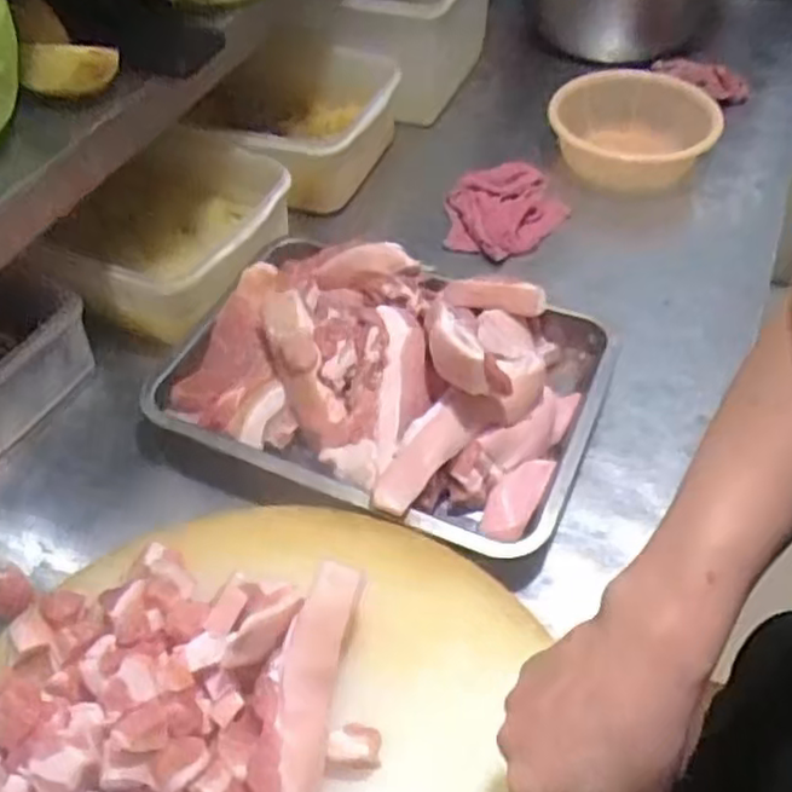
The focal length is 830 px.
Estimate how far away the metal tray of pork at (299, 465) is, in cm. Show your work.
Edge pixels: (185, 340), (573, 487)
Real size ≈ 34.3 cm
Apparent size = √((573 - 185)² + (487 - 340)²) = 415 px
Distance = focal length × real size / apparent size = 830 × 34.3 / 415 = 68.6 cm
